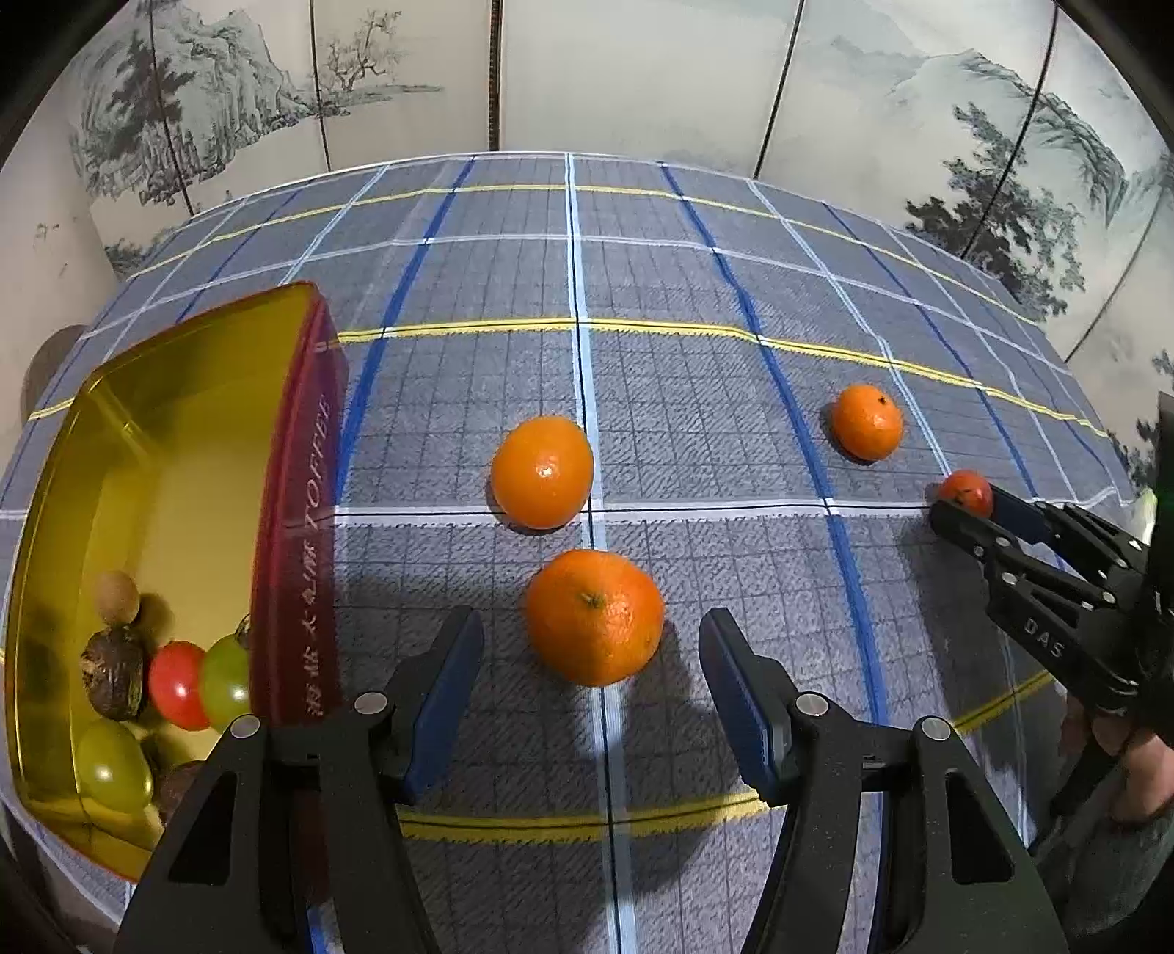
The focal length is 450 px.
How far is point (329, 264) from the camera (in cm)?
25.2
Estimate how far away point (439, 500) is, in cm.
16.4
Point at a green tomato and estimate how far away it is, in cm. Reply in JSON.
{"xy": [226, 664], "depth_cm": 9.3}
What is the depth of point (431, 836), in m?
0.10
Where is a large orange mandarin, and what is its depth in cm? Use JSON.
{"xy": [593, 607], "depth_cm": 11.6}
